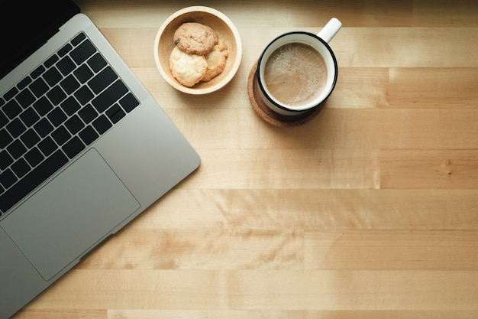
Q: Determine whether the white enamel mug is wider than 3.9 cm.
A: Yep
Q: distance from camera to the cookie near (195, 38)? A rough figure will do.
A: 73 cm
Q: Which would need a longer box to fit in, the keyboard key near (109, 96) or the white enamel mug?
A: The white enamel mug
